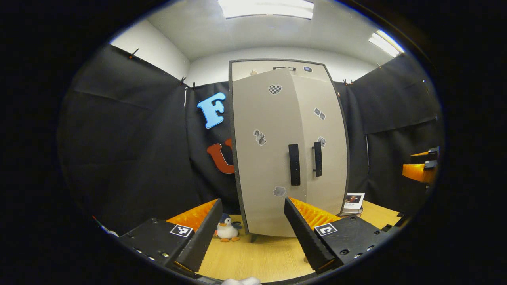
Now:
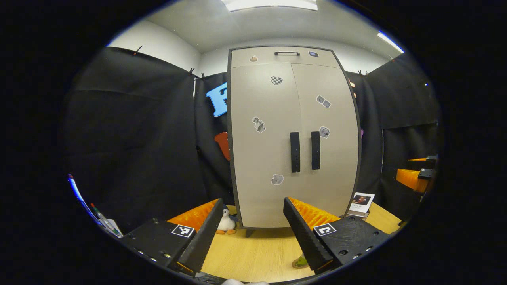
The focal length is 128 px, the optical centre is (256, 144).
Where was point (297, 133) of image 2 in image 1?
[296, 145]
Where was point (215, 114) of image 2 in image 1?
[207, 126]
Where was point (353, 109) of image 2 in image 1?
[341, 118]
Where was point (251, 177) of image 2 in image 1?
[256, 187]
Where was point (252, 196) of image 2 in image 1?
[256, 205]
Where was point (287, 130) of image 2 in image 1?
[286, 142]
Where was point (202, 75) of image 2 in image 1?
[193, 85]
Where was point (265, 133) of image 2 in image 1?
[266, 146]
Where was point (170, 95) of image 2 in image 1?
[162, 105]
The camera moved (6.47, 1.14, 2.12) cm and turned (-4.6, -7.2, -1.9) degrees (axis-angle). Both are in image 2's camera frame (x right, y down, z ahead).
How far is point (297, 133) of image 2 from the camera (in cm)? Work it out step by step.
Same point in image 1: (296, 145)
Lens distortion: small
Corrected for the turn = (296, 145) rotated by (4.6, 7.2, 1.9) degrees = (315, 136)
Shift in x = 315 - 297 = 18 px
Pixels from centre = 315 - 256 = 59 px
Depth = (focal length * move right - pixels from centre * move ahead) / shift = (128 * 6.47 - 59 * 2.12) / 18 = (828.16 - 125.08) / 18 = 703.08 / 18 = 39.1 cm
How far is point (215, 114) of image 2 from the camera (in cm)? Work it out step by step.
Same point in image 1: (207, 126)
Lens distortion: too large to triangulate
Estimated depth: about 98.4 cm
